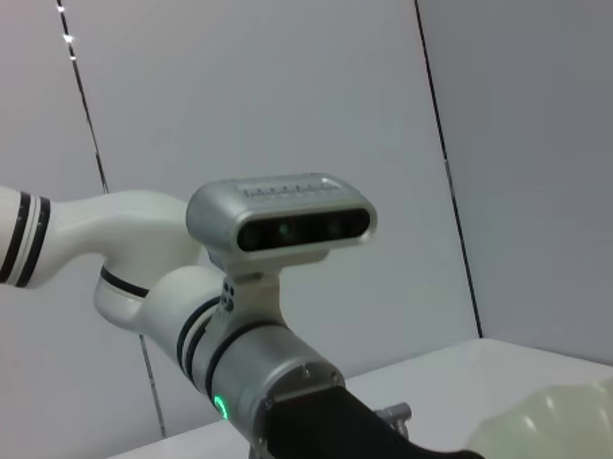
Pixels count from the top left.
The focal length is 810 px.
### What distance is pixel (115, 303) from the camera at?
Approx. 579 mm.

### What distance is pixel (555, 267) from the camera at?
Approx. 878 mm.

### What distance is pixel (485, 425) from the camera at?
Approx. 573 mm.

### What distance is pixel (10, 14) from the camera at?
Approx. 881 mm.

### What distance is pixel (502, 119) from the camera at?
Approx. 909 mm.

